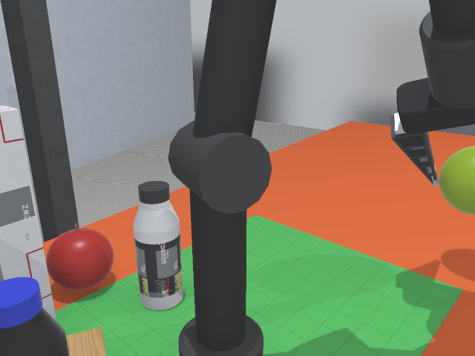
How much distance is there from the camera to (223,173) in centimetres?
25.3

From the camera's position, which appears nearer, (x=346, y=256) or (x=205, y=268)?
(x=205, y=268)

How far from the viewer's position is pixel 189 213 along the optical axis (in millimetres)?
645

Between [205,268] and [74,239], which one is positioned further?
[74,239]

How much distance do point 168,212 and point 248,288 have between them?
0.133 m

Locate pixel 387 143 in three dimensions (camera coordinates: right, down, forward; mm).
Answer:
(398, -92, 1068)

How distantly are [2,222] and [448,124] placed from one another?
390mm

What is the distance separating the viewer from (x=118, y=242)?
552 millimetres

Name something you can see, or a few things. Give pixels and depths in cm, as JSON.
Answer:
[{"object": "bottle", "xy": [158, 248], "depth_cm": 39.0}]

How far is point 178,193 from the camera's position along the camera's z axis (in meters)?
0.725

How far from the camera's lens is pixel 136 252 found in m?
0.402

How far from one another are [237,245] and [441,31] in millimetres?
215

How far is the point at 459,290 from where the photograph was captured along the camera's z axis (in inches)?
17.49

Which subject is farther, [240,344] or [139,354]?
[139,354]

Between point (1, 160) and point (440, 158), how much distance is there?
0.904 metres

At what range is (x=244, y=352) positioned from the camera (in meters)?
0.310

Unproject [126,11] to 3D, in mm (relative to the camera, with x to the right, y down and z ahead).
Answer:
(-1079, -1620, 3904)

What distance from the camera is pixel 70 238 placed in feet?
1.402
